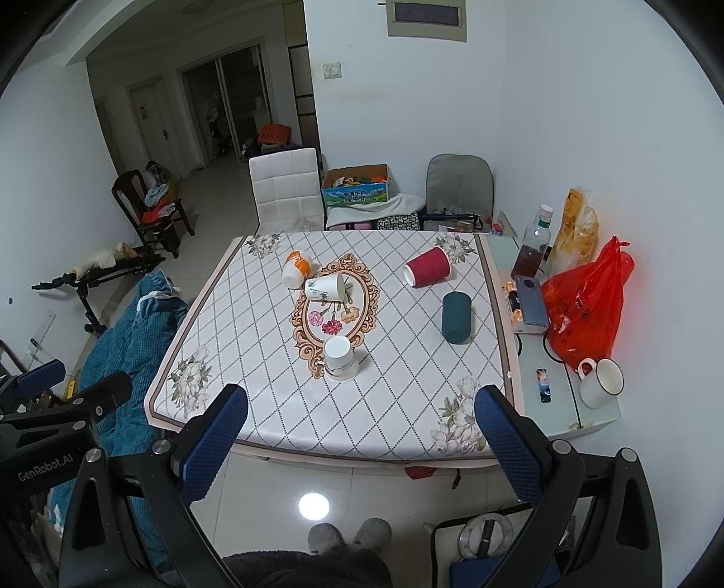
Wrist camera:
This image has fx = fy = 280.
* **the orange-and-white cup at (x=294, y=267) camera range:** 71.5 cm
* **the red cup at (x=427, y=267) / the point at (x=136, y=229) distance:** 269.1 cm
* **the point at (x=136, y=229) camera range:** 193.8 cm
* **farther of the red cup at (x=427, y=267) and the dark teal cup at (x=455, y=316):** The red cup
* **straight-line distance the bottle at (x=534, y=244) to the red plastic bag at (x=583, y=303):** 22.4 cm
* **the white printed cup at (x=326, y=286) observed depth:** 67.0 cm
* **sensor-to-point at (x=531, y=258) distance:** 65.2 cm
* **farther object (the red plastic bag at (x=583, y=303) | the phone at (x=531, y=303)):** The phone
